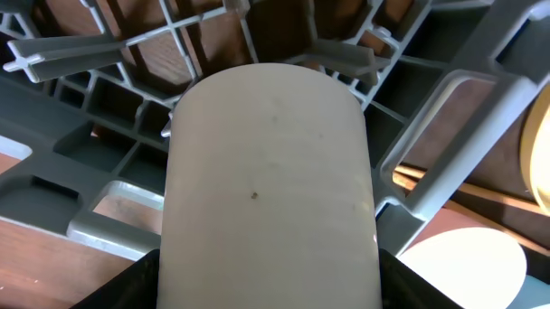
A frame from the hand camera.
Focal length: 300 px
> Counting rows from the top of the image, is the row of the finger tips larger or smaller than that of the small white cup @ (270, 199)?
Larger
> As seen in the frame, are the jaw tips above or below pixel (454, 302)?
Above
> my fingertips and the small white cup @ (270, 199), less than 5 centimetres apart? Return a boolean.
True
